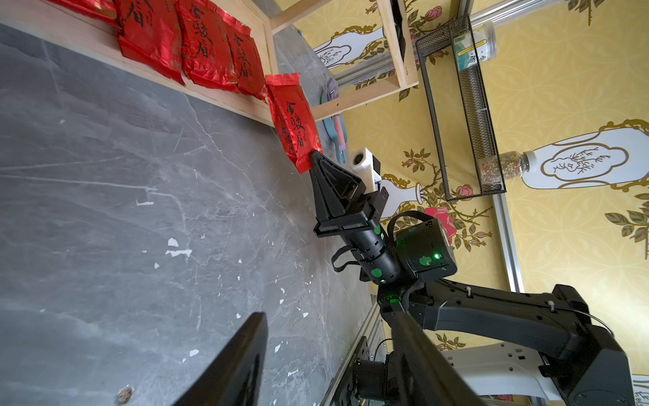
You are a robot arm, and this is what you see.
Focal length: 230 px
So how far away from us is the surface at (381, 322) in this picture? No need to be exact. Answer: 78 centimeters
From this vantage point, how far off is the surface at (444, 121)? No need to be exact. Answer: 71 centimeters
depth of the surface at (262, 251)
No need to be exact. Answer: 31 centimeters
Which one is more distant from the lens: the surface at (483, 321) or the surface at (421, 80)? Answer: the surface at (421, 80)
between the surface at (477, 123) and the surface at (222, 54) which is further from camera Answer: the surface at (477, 123)
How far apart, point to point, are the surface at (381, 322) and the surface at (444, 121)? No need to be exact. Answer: 66 centimeters
